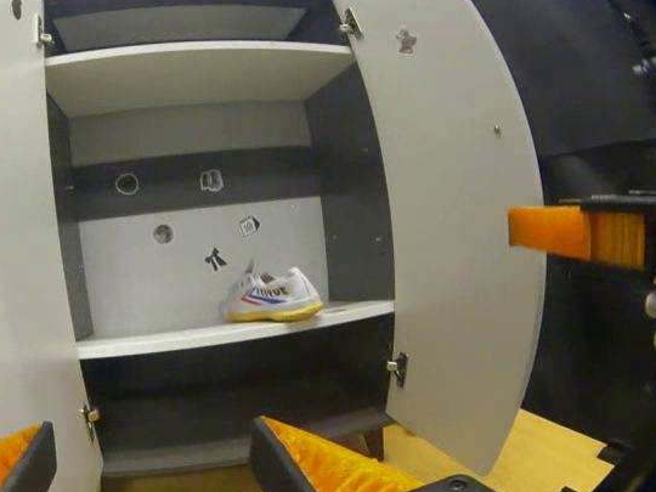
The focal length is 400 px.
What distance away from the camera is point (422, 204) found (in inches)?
19.52

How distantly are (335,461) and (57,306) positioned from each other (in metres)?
0.37

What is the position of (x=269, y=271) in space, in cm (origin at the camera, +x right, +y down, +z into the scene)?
(-10.7, 5.2, 70.0)

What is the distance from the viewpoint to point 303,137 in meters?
0.73

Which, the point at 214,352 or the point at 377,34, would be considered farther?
the point at 214,352

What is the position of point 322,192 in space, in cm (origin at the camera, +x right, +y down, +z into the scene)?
(-0.7, -11.2, 73.4)

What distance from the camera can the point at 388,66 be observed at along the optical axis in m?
0.49

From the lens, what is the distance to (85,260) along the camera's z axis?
1.777 feet

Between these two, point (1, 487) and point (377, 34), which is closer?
point (1, 487)

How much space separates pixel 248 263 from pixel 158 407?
32.9 cm

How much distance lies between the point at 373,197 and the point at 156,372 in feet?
1.66

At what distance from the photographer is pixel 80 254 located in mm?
518

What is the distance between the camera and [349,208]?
661 millimetres

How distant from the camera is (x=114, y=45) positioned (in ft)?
1.87

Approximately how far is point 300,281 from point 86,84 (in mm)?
439

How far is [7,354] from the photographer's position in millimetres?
189

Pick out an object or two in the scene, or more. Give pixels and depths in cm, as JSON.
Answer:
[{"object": "shoe cabinet", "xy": [188, 78], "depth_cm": 52.0}]

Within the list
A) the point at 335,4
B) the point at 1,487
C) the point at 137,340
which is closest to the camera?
the point at 1,487
